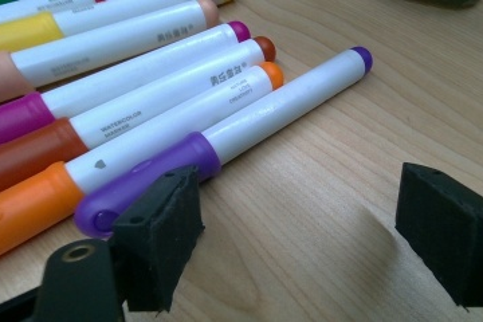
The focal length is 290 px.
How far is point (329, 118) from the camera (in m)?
0.13
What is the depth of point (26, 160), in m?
0.10
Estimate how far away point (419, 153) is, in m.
0.13
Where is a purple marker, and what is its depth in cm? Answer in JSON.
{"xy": [208, 148], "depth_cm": 10.4}
